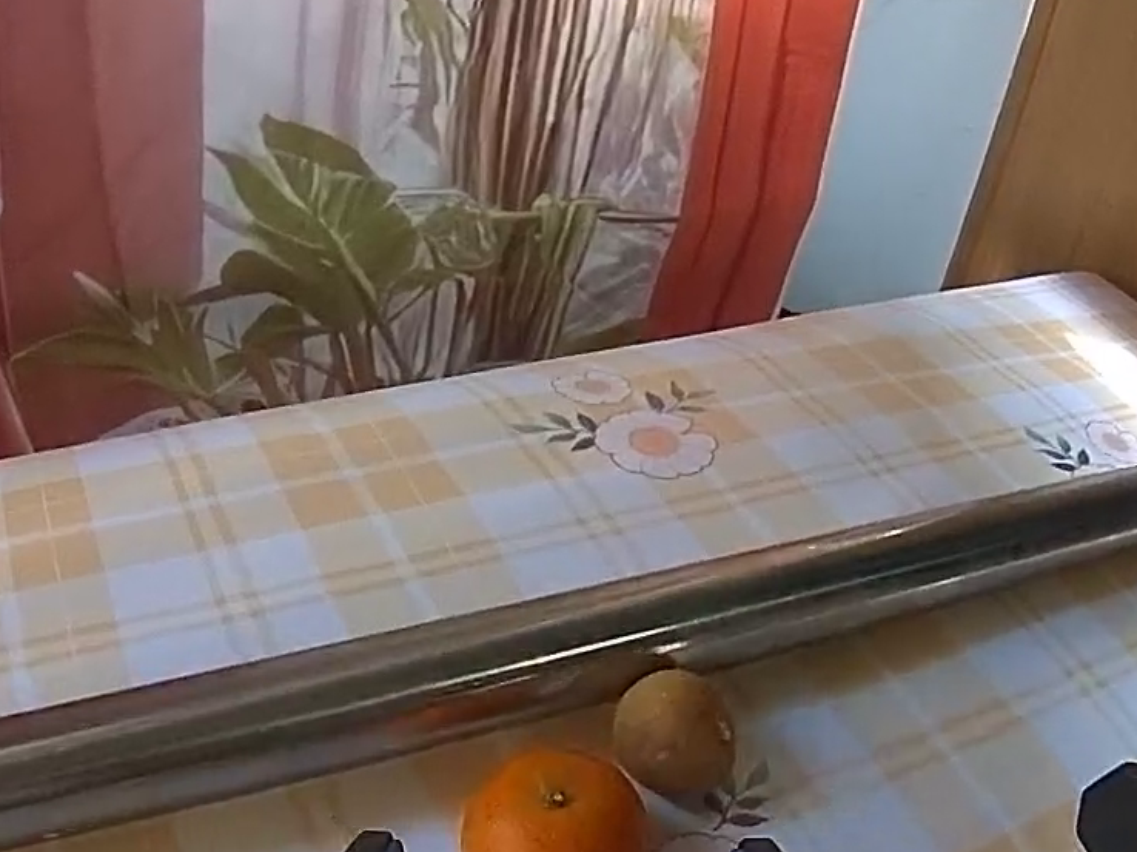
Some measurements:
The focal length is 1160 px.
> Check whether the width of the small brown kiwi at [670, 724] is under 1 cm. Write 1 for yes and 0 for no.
0
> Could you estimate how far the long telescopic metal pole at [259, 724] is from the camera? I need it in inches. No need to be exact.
Looks like 9 in.
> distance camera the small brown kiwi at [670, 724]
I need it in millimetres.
Looks like 247 mm.
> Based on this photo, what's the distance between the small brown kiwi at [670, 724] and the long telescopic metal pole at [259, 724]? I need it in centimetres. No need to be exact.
Looks like 9 cm.
